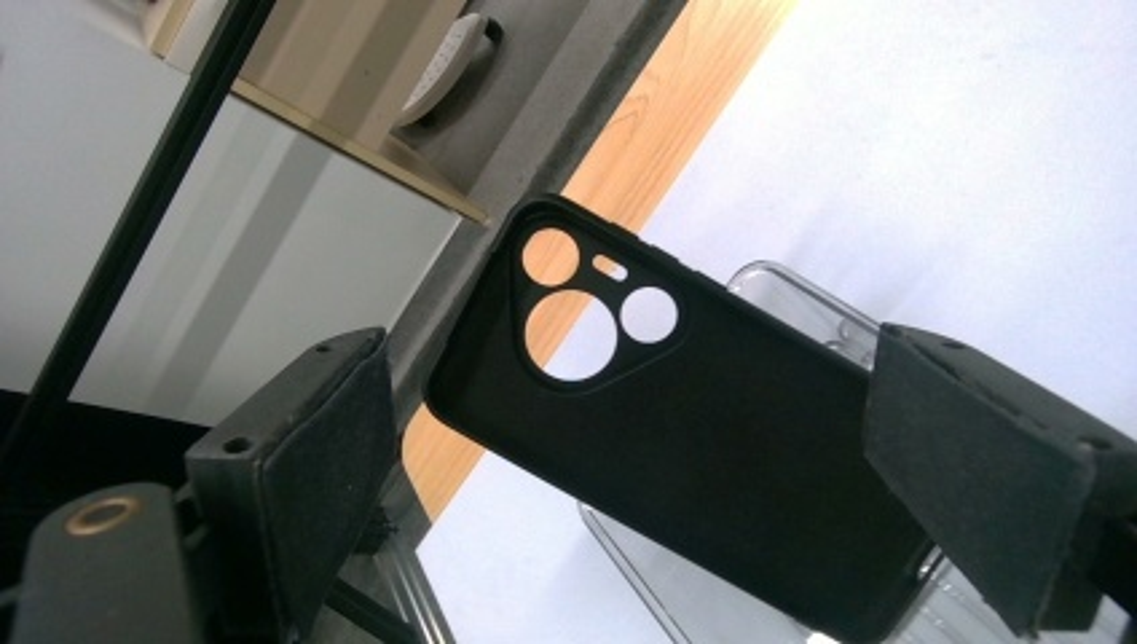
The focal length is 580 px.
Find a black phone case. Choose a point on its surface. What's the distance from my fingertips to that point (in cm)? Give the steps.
Where the fingertips would meet: at (622, 355), depth ≈ 11.2 cm
Black phone case: at (701, 441), depth ≈ 18.0 cm
Forward = object depth - fingertip depth = 18.0 - 11.2 = 6.8 cm
Right of the fingertips ≈ 3.1 cm
Down from the fingertips ≈ 3.1 cm
Total distance = √(forward² + right² + down²) = √(6.8² + 3.1² + 3.1²) = 8.1 cm
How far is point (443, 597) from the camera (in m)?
0.317
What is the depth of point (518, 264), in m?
0.178
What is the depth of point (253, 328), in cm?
127.0
